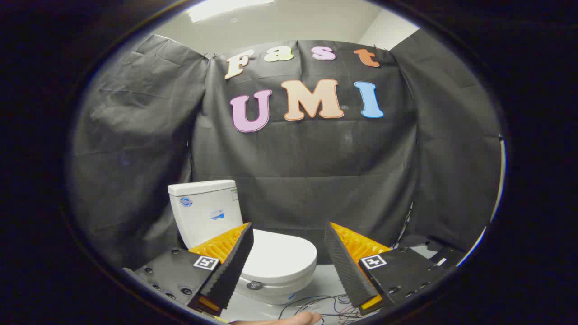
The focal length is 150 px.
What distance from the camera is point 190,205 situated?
0.470 meters

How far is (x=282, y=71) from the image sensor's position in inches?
30.48

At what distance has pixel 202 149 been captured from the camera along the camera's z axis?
0.871 meters

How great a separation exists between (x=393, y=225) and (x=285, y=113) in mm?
1079

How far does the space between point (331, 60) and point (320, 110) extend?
502 millimetres

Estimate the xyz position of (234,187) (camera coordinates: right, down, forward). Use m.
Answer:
(-0.297, 0.108, 0.703)

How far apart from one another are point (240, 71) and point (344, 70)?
0.744 m

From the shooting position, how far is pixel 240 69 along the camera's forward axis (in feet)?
2.699

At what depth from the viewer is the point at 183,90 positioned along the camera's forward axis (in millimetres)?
676

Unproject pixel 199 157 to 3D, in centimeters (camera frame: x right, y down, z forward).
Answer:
(-63.2, -8.3, 86.3)

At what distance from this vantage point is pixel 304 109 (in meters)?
0.775

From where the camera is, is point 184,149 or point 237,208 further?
point 184,149

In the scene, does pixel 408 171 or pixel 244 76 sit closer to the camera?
pixel 408 171

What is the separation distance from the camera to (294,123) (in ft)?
2.646

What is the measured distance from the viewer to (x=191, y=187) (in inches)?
19.17

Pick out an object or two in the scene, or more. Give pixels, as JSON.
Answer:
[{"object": "toilet lid", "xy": [280, 257]}]

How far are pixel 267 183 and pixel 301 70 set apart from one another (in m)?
0.871
